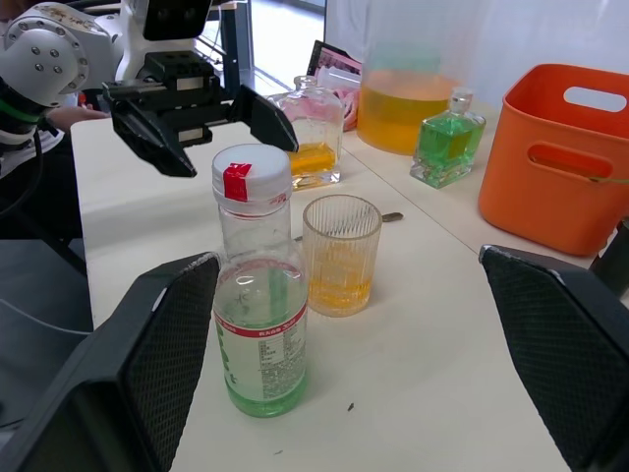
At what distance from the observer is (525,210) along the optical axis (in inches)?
17.27

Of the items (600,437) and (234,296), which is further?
(234,296)

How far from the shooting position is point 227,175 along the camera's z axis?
0.172 metres

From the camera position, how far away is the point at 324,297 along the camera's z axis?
0.348 m

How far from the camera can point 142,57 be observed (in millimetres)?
271

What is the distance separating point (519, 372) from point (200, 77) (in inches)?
10.55

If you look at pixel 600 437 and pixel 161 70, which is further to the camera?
pixel 161 70

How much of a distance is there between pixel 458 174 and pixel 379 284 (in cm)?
27.1

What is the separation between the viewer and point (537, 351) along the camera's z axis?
0.078 metres

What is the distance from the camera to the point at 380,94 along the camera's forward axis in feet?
1.991

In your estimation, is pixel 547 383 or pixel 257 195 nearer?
pixel 547 383

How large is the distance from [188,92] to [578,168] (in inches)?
14.95

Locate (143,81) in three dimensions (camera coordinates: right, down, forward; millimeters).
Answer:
(-120, -106, 267)

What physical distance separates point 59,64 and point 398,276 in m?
0.353

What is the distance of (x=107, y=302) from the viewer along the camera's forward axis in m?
0.353

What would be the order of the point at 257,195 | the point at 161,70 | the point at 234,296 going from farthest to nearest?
the point at 161,70, the point at 234,296, the point at 257,195

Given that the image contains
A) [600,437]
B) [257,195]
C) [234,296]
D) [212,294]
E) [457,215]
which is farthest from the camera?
[457,215]

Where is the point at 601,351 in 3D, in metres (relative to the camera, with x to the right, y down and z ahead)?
(0.046, 0.019, 0.061)

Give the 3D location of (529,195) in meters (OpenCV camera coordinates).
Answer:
(0.238, -0.041, 0.426)

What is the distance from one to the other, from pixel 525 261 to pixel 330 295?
0.267 metres

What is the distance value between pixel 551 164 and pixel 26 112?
19.56 inches

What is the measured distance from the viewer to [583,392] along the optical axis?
0.214ft

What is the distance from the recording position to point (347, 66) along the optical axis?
3.657ft
